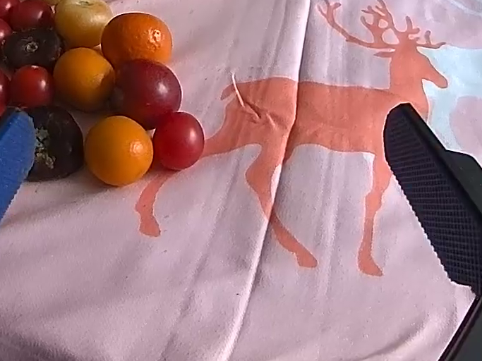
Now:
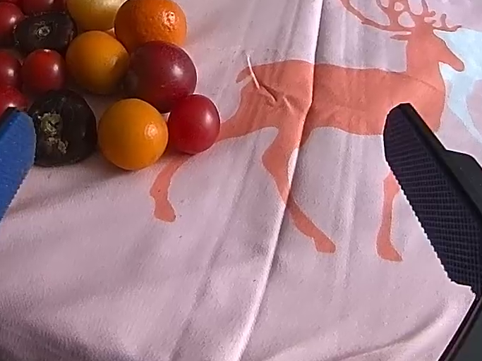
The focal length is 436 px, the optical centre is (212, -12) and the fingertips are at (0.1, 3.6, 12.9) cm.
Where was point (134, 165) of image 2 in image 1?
[120, 180]
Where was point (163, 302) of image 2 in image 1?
[148, 314]
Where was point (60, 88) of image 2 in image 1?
[47, 104]
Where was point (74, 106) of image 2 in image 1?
[61, 122]
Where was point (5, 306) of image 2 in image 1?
out of view
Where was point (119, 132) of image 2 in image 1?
[105, 148]
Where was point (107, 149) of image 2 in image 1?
[94, 165]
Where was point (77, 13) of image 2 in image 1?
[65, 29]
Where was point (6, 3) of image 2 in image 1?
out of view
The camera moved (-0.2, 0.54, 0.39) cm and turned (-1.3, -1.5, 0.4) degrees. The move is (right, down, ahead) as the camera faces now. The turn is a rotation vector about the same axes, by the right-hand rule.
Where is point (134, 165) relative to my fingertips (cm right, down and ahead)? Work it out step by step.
In image 1: (120, 180)
Lens distortion: too large to triangulate
Estimated depth ≈ 20.1 cm
Right of the camera ≈ -3.9 cm
Down from the camera ≈ 8.8 cm
From the fingertips = (right, down, depth) − fingertips = (-3.9, 8.8, 20.1) − (0.1, 3.6, 12.9) = (-4.0, 5.2, 7.2) cm
Would the fingertips close on that exact spot? no
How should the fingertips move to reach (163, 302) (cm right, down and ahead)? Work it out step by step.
In image 1: (148, 314)
Lens distortion: too large to triangulate
Estimated depth ≈ 14.7 cm
Right of the camera ≈ -2.1 cm
Down from the camera ≈ 13.2 cm
From the fingertips = (right, down, depth) − fingertips = (-2.1, 13.2, 14.7) − (0.1, 3.6, 12.9) = (-2.2, 9.6, 1.8) cm
Would the fingertips close on that exact spot? no
